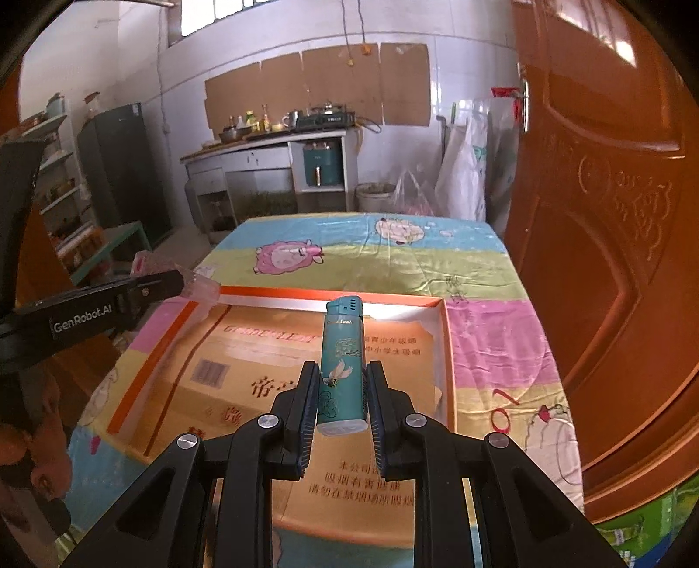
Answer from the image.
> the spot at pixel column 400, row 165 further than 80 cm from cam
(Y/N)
Y.
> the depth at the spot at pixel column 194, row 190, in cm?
167.2 cm.
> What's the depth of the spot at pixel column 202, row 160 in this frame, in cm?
149.4 cm.
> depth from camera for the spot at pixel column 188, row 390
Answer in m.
0.228 m.
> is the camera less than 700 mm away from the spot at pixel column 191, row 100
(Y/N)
N.
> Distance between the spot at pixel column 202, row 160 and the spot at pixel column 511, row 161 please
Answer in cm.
191.2 cm.
